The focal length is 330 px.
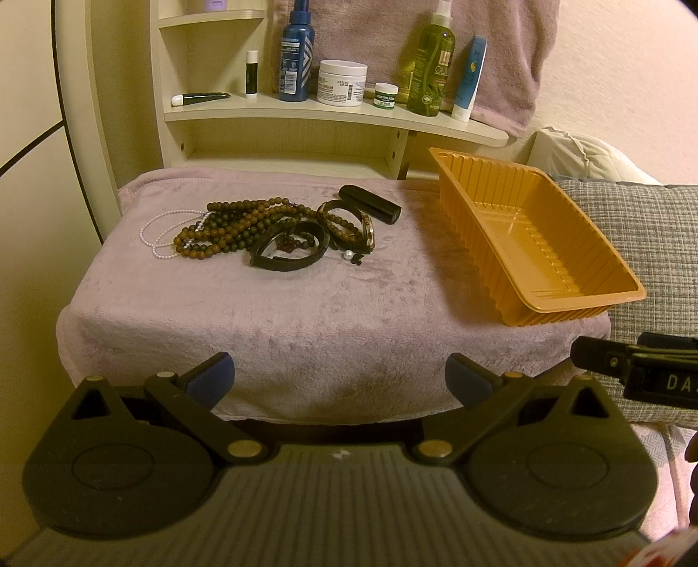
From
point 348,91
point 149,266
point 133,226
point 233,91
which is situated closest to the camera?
point 149,266

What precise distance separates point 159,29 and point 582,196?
619 mm

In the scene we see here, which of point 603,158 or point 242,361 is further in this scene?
point 603,158

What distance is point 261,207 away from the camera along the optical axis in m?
0.306

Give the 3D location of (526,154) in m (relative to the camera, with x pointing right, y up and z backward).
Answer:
(0.352, 0.238, -0.533)

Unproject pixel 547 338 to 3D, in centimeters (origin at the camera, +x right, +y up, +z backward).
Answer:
(20.7, -6.3, -28.5)

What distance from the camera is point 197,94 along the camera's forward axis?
0.351 m

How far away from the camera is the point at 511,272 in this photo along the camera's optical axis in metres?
0.235

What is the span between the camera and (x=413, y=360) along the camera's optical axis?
0.264 meters

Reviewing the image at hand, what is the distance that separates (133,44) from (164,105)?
0.163 metres

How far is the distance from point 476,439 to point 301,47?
0.417m

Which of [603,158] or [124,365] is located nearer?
[124,365]

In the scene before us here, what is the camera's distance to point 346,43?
1.174 ft

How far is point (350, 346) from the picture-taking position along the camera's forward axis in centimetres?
25.0

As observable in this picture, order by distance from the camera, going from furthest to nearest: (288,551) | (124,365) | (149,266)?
(149,266) > (124,365) > (288,551)

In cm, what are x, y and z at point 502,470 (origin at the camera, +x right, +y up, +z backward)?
(3.0, -3.7, -4.9)

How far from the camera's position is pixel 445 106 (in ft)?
1.399

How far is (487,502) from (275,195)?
0.370 m

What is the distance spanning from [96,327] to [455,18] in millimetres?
559

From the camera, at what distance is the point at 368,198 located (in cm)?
36.6

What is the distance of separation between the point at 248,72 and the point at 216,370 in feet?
1.283

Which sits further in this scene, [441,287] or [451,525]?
[441,287]

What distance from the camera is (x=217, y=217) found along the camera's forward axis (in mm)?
297
